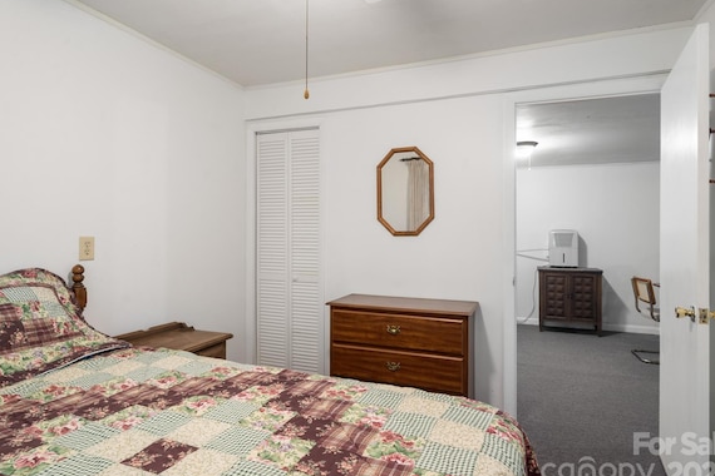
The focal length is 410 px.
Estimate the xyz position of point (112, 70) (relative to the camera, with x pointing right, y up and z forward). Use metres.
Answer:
(-1.36, 0.93, 2.30)

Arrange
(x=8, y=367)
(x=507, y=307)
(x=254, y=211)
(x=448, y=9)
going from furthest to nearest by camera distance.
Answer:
(x=254, y=211), (x=507, y=307), (x=448, y=9), (x=8, y=367)

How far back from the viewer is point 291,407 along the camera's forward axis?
1261 millimetres

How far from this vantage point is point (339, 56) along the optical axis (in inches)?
109

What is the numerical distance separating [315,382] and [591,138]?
4230 mm

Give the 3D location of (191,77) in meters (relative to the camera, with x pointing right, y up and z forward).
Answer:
(-1.15, 1.12, 2.87)

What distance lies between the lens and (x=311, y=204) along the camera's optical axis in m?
3.29

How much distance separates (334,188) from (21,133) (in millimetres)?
1880

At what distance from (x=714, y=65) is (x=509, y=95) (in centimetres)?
102

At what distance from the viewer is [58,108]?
2.03m

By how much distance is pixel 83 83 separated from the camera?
2.15 metres

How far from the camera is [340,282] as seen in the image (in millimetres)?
3177

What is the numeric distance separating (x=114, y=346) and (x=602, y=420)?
3.00 m

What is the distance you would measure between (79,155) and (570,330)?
18.9 ft

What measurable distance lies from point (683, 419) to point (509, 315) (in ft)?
3.33

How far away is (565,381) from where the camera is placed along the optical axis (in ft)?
11.8

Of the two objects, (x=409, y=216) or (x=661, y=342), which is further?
(x=409, y=216)

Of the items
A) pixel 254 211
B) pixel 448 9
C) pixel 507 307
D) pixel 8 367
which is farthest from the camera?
pixel 254 211

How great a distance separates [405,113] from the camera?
117 inches

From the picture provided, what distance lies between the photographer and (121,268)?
92.9 inches

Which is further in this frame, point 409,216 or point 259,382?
point 409,216

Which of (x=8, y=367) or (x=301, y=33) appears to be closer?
(x=8, y=367)

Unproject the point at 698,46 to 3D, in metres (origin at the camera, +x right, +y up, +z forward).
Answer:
(1.38, 0.77, 1.65)
